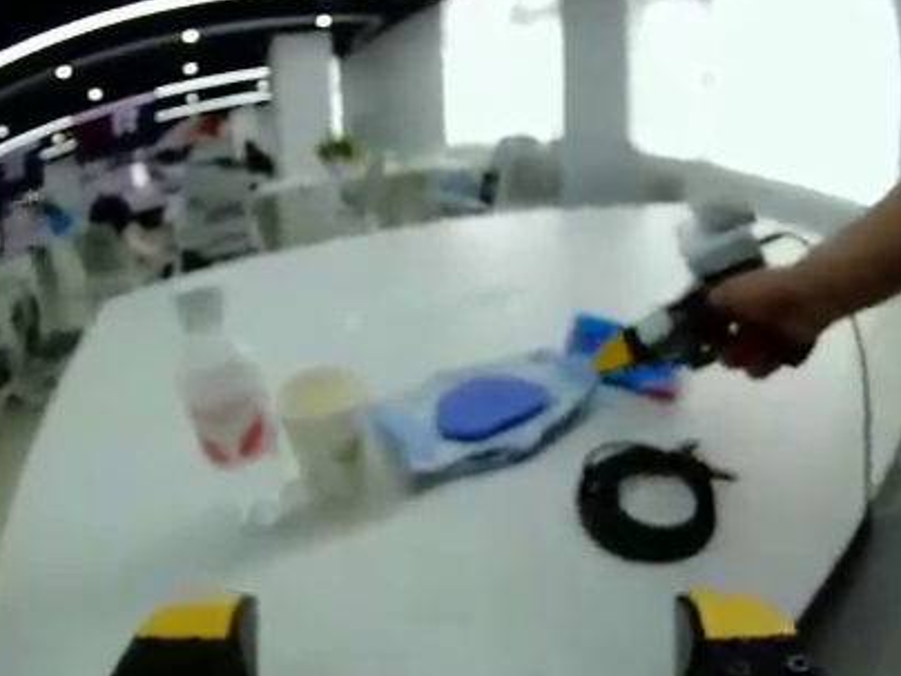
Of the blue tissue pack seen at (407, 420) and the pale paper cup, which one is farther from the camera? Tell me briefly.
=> The blue tissue pack, it's more distant.
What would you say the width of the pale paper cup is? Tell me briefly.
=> Close to 54 millimetres.
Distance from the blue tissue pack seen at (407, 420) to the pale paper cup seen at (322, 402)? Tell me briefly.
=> About 104 millimetres, straight-line.
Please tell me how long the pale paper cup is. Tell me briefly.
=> Roughly 96 millimetres at its longest.
